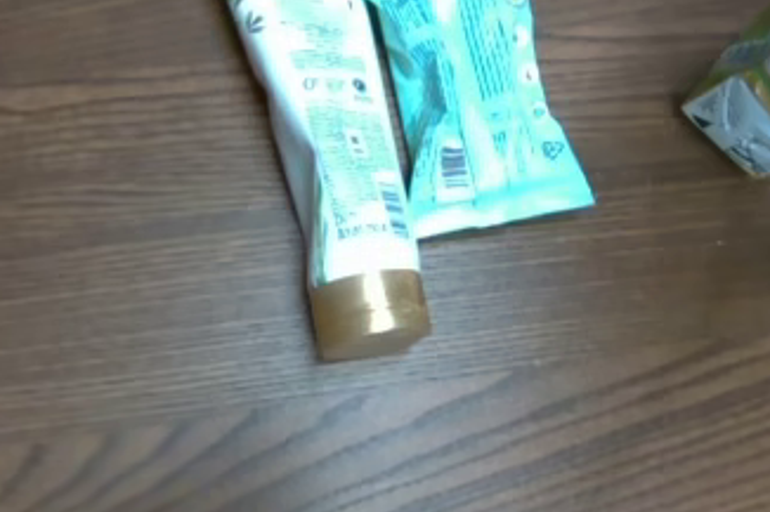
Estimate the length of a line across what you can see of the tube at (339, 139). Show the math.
Physical span: about 4.9 cm
Edge pixels: (282, 155), (391, 125)
Span in pixels = sqrt((391 - 282)^2 + (155 - 125)^2) = 113 px
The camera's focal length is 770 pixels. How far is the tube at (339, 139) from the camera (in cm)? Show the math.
Distance from the camera = focal length * physical span / span in pixels = 770 * 4.9 / 113 = 33.4 cm
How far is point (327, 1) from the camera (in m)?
0.338
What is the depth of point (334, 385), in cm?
34.7
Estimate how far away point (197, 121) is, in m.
0.353
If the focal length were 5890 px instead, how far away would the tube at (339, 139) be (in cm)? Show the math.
Distance from the camera = focal length * physical span / span in pixels = 5890 * 4.9 / 113 = 255.4 cm
